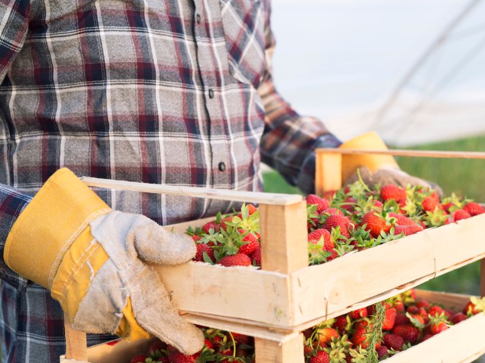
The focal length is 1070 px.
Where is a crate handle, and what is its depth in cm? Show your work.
Location: (197, 191)
Edge pixels: (83, 180), (302, 200)
Size in the image = sqrt((302 - 83)^2 + (200 - 180)^2) = 220 px
Actual size ≈ 22.6 cm
Distance = focal length * actual size / size in the image = 1070 * 22.6 / 220 = 109.9 cm
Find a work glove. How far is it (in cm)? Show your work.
Location: (100, 263)
Edge pixels: (27, 207), (203, 341)
Size in the image = sqrt((203 - 27)^2 + (341 - 207)^2) = 221 px
Actual size ≈ 23.3 cm
Distance = focal length * actual size / size in the image = 1070 * 23.3 / 221 = 112.8 cm
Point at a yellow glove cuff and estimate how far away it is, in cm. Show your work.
Location: (51, 226)
Edge pixels: (19, 273), (81, 182)
Size in the image = sqrt((81 - 19)^2 + (273 - 182)^2) = 110 px
Actual size ≈ 11.7 cm
Distance = focal length * actual size / size in the image = 1070 * 11.7 / 110 = 113.8 cm
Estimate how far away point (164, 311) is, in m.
1.141
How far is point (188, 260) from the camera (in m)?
1.129
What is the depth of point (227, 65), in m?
1.423
